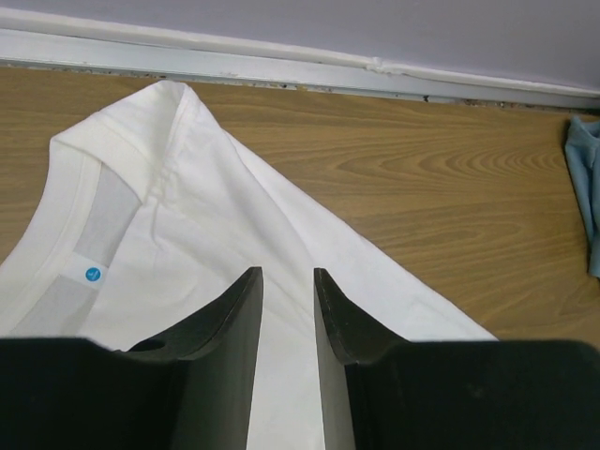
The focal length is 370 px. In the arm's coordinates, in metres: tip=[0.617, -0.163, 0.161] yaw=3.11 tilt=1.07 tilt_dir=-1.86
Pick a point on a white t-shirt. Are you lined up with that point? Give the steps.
White t-shirt: pixel (159, 208)
Spot straight below the gripper: (216, 278)
Gap right in the picture ≈ -0.041 m
Gap up in the picture ≈ 0.047 m
Picture right, in the arm's axes = (cos(yaw), sin(yaw)) = (cos(3.11), sin(3.11)) = (-1.000, 0.032)
Picture up, in the arm's axes = (-sin(yaw), cos(yaw)) = (-0.032, -1.000)
Move = gap right * picture right + gap up * picture up = -0.041 * (-1.000, 0.032) + 0.047 * (-0.032, -1.000) = (0.039, -0.048) m
Target = tip + move = (0.617, -0.163) + (0.039, -0.048) = (0.656, -0.211) m
Distance to move = sqrt(0.039^2 + (-0.048)^2) = 0.062 m
Lined up (within 0.02 m)? 0.062 >= 0.02, so no
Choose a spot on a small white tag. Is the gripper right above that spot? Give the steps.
Small white tag: pixel (84, 271)
Spot straight below the gripper: (216, 278)
Gap right in the picture ≈ -0.084 m
Gap up in the picture ≈ 0.003 m
Picture right, in the arm's axes = (cos(yaw), sin(yaw)) = (cos(3.11), sin(3.11)) = (-1.000, 0.032)
Picture up, in the arm's axes = (-sin(yaw), cos(yaw)) = (-0.032, -1.000)
Move = gap right * picture right + gap up * picture up = -0.084 * (-1.000, 0.032) + 0.003 * (-0.032, -1.000) = (0.084, -0.006) m
Target = tip + move = (0.617, -0.163) + (0.084, -0.006) = (0.701, -0.169) m
Distance to move = sqrt(0.084^2 + (-0.006)^2) = 0.084 m
Lined up (within 0.02 m)? 0.084 >= 0.02, so no
